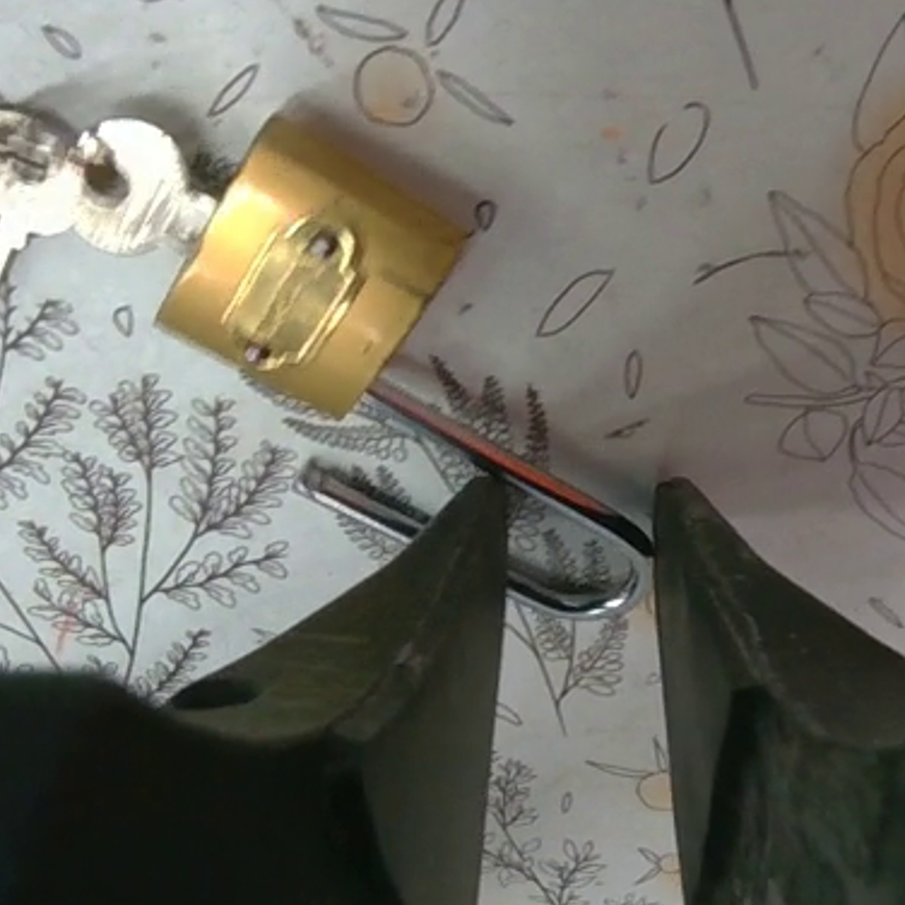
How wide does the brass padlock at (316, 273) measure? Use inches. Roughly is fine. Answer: 1 in.
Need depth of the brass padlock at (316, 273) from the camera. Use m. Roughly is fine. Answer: 0.12 m.
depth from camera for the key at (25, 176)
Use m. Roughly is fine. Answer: 0.12 m.
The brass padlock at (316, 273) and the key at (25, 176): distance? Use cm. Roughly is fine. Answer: 4 cm.
